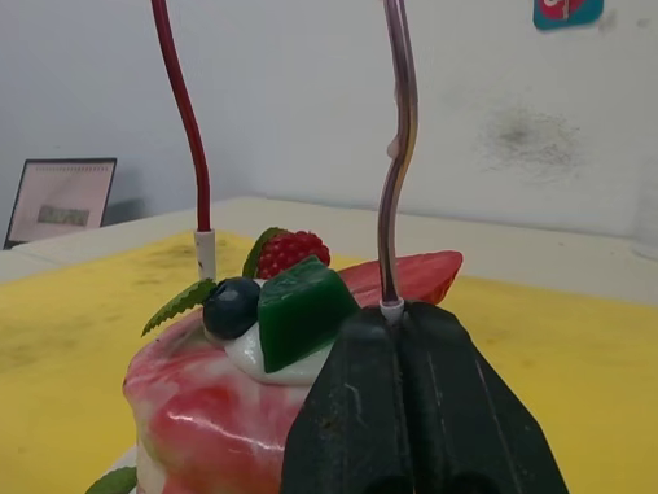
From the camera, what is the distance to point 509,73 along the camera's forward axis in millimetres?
581

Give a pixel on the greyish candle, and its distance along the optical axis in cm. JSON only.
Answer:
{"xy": [406, 127], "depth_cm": 9.1}

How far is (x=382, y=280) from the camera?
0.102 meters

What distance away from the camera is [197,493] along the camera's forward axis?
10.1 cm

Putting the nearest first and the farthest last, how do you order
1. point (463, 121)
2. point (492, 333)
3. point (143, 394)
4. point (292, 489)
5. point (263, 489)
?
point (292, 489) < point (263, 489) < point (143, 394) < point (492, 333) < point (463, 121)

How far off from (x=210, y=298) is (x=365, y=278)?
39 mm

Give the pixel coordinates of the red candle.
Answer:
(179, 100)

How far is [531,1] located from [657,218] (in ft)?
0.904

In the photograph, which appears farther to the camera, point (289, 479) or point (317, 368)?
point (317, 368)

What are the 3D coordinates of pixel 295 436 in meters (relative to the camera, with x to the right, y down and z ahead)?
(-0.004, 0.025, 0.065)

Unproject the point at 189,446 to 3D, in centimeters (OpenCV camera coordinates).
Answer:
(-2.8, 4.1, 10.1)

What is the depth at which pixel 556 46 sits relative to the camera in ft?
1.779

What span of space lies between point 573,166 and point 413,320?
54.4 cm

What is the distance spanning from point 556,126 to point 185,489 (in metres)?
0.570

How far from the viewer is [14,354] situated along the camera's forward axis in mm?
288

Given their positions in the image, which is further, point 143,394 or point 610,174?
point 610,174

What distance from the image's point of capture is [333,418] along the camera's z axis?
0.208 ft

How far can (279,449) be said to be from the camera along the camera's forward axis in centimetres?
9.3

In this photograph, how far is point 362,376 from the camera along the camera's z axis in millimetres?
69
